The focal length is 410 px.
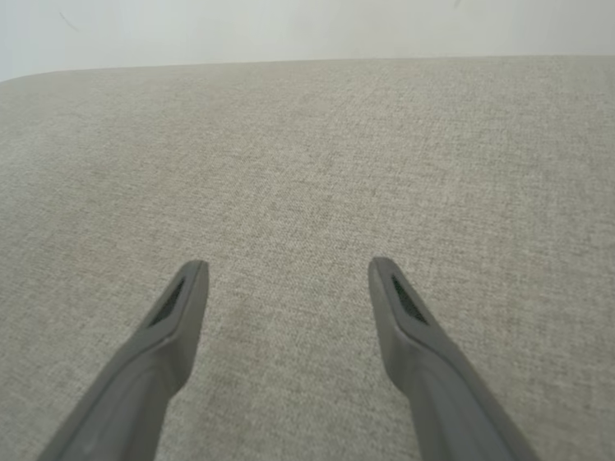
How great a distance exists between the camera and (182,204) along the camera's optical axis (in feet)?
0.55

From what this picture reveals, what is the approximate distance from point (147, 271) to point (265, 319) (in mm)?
52

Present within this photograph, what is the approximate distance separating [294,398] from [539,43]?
421mm

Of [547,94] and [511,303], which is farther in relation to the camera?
[547,94]

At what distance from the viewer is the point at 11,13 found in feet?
2.14

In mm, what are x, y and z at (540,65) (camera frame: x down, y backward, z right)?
(-87, -215, 122)

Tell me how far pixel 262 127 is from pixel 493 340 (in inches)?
6.03

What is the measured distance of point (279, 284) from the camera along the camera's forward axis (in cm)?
12.4

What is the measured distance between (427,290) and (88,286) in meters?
0.12

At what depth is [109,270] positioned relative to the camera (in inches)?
5.72

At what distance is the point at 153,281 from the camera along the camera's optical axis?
0.14m

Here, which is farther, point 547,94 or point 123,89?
point 123,89

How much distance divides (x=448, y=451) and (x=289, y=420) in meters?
0.04

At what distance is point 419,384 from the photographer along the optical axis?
0.07 metres

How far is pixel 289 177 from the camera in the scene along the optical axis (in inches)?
6.58

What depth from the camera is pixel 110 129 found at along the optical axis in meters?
0.24

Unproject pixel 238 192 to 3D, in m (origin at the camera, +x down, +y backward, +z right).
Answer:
(-0.015, -0.167, -0.028)

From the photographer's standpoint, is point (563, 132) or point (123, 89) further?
point (123, 89)

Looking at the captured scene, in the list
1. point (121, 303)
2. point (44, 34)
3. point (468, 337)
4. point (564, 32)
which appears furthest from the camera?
point (44, 34)

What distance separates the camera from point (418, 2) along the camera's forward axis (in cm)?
40.6

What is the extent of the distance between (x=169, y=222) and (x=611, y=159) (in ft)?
0.54

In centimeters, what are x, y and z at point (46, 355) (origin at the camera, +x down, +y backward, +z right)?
(4.0, -12.2, -8.3)

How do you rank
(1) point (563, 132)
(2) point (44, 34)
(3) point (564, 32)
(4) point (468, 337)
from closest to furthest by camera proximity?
(4) point (468, 337) < (1) point (563, 132) < (3) point (564, 32) < (2) point (44, 34)
